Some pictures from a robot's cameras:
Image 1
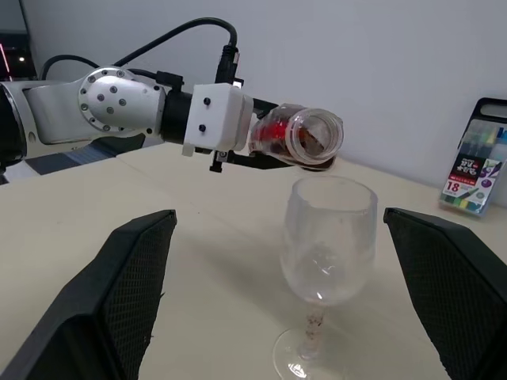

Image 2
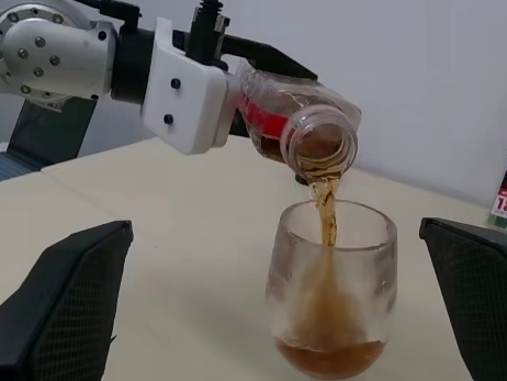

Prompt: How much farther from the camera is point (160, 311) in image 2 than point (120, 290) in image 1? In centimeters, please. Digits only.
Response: 31.3

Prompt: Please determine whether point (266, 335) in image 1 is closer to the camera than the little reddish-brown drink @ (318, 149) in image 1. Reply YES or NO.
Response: NO.

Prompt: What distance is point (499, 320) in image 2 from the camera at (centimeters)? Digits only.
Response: 7.6

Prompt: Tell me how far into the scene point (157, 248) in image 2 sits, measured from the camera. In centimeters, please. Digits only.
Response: 47.3

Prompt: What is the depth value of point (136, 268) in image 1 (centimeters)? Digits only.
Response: 7.1

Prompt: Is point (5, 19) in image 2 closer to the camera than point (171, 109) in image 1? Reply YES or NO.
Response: YES.

